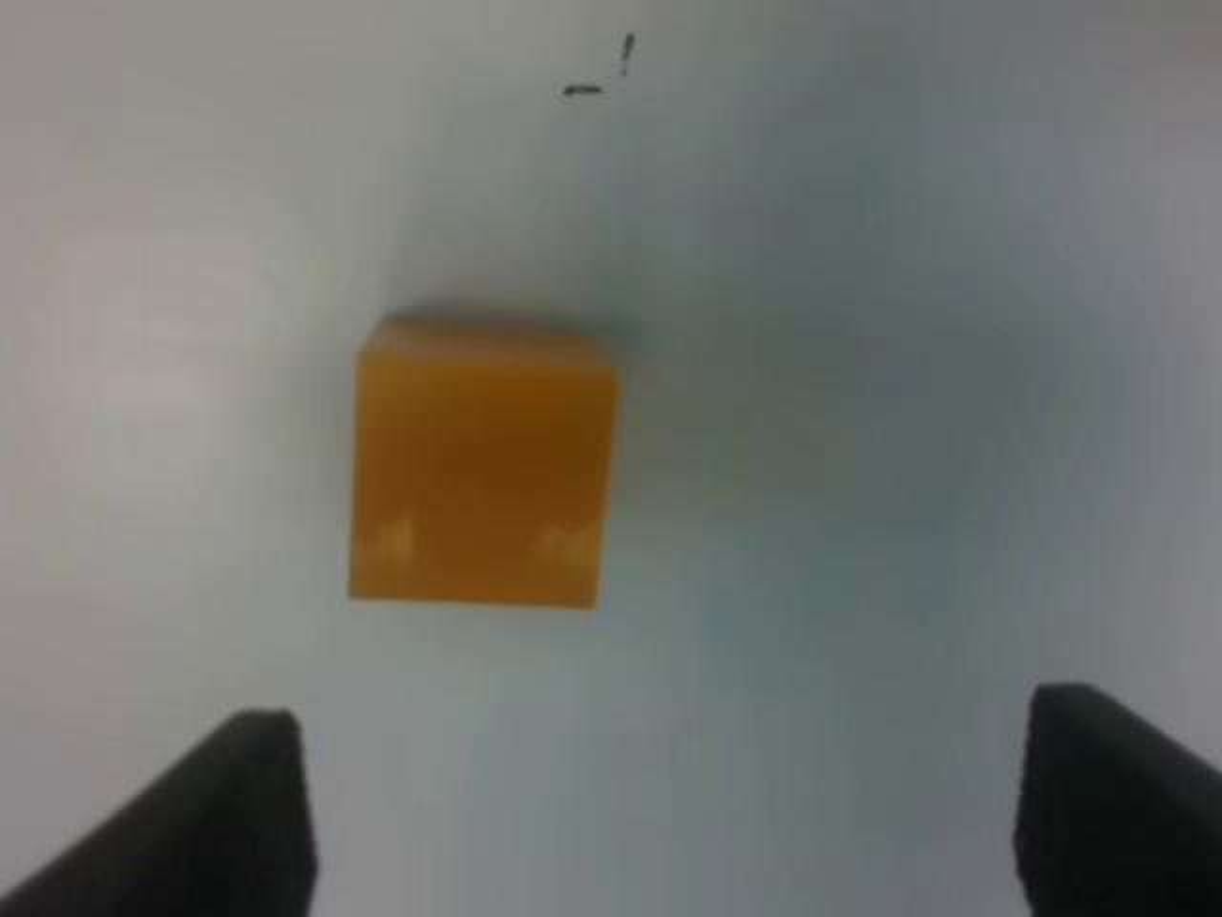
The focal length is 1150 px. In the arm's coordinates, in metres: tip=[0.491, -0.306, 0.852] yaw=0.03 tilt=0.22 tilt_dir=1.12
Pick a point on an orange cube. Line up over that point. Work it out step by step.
Orange cube: pixel (482, 465)
Spot straight below the gripper: (595, 583)
Offset right in the picture ≈ -0.017 m
Offset up in the picture ≈ 0.020 m
Picture right, in the arm's axes = (cos(yaw), sin(yaw)) = (cos(0.03), sin(0.03)) = (1.000, 0.030)
Picture up, in the arm's axes = (-sin(yaw), cos(yaw)) = (-0.030, 1.000)
Move = offset right × picture right + offset up × picture up = -0.017 × (1.000, 0.030) + 0.020 × (-0.030, 1.000) = (-0.018, 0.019) m
New position = tip + move = (0.491, -0.306) + (-0.018, 0.019) = (0.473, -0.287) m
Length of the move = √((-0.018)² + 0.019²) = 0.026 m
Lined up before the move (within 0.02 m)? 0.026 ≥ 0.02, so no
